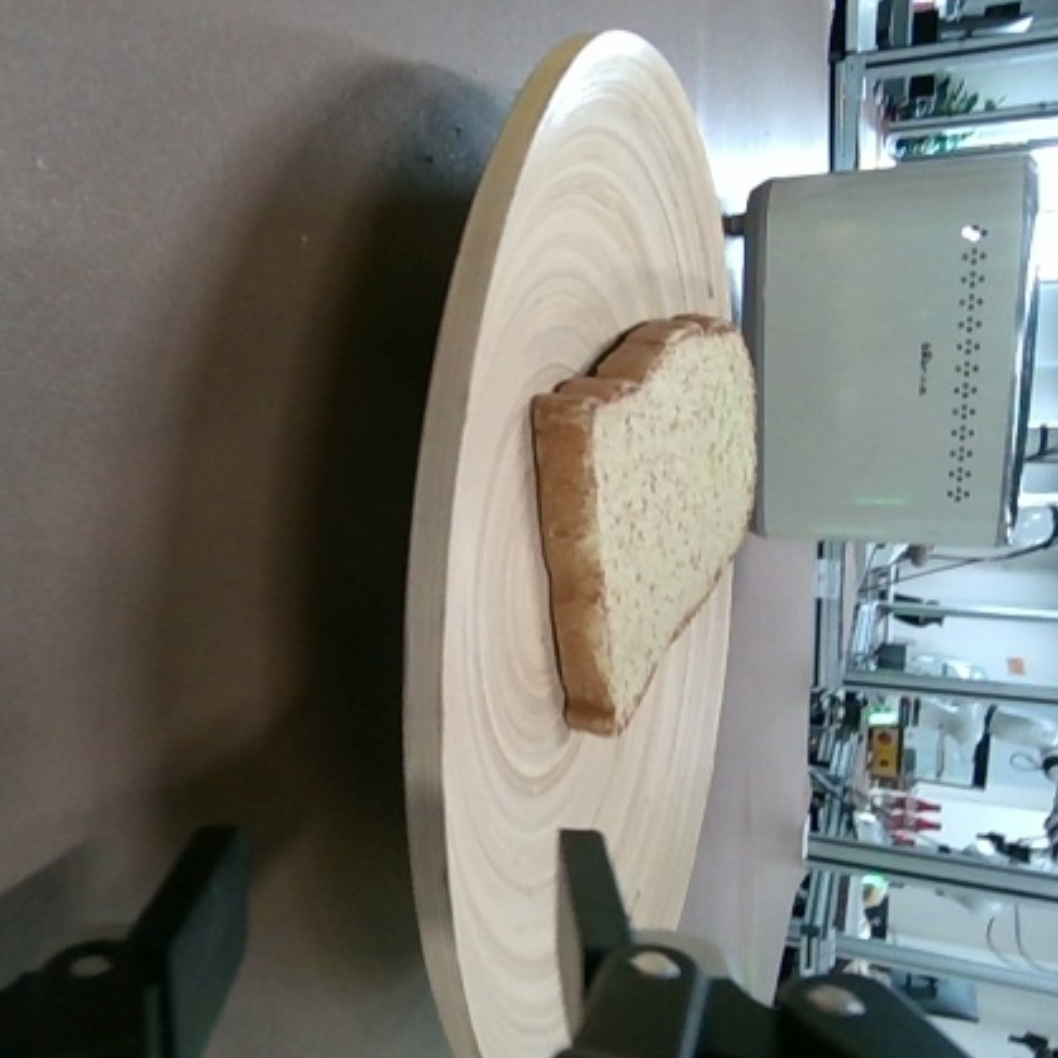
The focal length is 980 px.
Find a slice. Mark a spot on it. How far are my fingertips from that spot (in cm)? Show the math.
Where the fingertips would meet: pixel (399, 916), depth ≈ 16.4 cm
Slice: pixel (641, 444), depth ≈ 31.7 cm
Ahead = object depth − fingertip depth = 31.7 − 16.4 = 15.3 cm
Right of the fingertips ≈ 6.9 cm
Down from the fingertips ≈ -9.5 cm
Straight-line distance = √(ahead² + right² + down²) = √(15.3² + 6.9² + (-9.5)²) = 19.3 cm
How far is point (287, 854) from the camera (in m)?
0.207
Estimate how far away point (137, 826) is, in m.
0.165
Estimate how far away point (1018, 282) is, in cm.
56.8
